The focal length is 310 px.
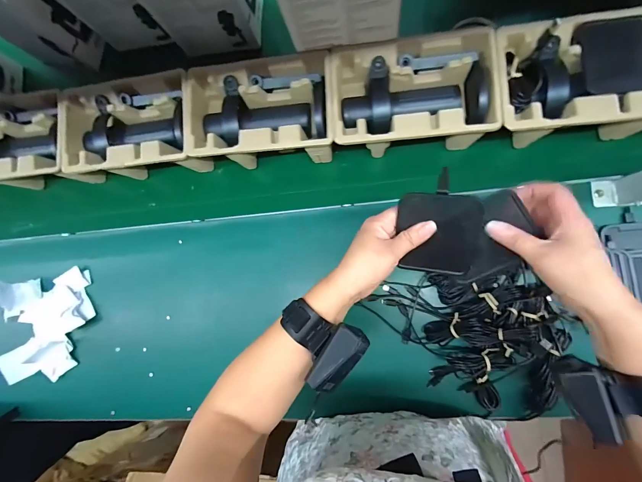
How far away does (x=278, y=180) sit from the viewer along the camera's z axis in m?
0.606

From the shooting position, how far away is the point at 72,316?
572 millimetres

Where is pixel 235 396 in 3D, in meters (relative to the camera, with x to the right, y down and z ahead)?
(-0.085, 0.155, 0.306)

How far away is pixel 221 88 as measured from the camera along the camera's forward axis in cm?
48.7

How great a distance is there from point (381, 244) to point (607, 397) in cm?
22.6

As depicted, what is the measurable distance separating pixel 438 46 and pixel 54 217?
820 mm

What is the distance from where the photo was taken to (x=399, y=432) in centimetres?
35.9

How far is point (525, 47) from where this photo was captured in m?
0.423

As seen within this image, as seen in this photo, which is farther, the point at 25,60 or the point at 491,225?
the point at 25,60

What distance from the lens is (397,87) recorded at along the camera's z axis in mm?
451

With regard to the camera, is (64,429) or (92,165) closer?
(92,165)

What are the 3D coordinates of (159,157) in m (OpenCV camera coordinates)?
(-0.251, -0.129, 0.477)

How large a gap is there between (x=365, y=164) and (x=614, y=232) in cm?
39.4

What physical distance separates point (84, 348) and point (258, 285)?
34.6 centimetres

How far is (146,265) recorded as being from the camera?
0.577 metres

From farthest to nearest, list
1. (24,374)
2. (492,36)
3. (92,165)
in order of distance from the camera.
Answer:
1. (24,374)
2. (92,165)
3. (492,36)

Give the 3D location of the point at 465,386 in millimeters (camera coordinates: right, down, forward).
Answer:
(220, 222, 467)

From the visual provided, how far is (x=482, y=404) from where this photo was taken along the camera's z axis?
454 mm

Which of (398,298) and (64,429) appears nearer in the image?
(398,298)

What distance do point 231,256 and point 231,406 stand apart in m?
0.345

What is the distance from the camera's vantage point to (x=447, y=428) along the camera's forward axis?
378 millimetres

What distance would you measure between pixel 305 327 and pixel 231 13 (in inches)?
20.37

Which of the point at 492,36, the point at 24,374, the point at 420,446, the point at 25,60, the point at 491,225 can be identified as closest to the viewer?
the point at 491,225
